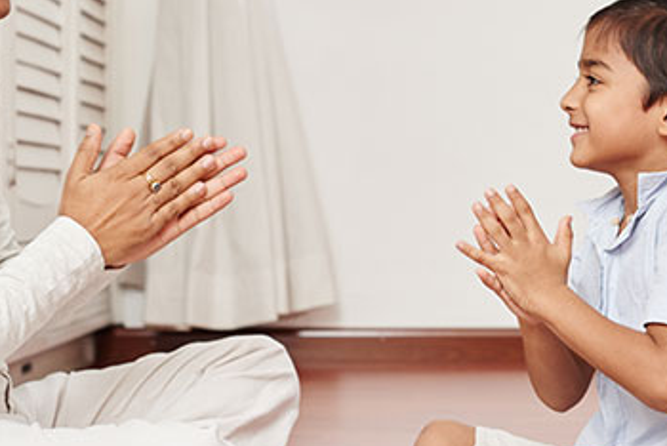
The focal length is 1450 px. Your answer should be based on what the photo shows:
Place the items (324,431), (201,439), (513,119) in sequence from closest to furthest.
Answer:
(201,439)
(324,431)
(513,119)

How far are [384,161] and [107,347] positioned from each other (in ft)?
2.86

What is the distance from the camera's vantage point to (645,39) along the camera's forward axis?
1680mm

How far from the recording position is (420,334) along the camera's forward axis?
3.82 metres

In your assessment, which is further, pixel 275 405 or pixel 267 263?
pixel 267 263

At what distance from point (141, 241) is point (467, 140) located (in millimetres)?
2413

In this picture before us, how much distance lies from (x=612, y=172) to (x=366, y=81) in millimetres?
2166

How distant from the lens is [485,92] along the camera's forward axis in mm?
3863

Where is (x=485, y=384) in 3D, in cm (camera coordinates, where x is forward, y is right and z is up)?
(338, 35, -37)

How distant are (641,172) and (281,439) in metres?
0.54

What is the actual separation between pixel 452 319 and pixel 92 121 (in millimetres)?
1076

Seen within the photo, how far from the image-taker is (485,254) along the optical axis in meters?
1.55

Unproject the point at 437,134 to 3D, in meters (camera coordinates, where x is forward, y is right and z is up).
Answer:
(3.87, 0.28, 0.24)

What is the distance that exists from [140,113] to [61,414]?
83.5 inches

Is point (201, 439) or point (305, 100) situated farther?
point (305, 100)

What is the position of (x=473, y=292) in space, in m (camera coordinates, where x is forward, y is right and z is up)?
(3.84, 0.37, -0.18)

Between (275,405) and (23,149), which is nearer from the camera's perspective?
(275,405)

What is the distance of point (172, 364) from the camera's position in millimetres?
1794

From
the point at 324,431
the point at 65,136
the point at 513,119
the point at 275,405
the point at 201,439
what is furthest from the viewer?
the point at 513,119

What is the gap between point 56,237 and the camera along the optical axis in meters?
1.50

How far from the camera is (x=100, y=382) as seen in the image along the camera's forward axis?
6.02ft

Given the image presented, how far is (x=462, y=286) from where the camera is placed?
384 centimetres

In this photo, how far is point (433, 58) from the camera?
3.86m
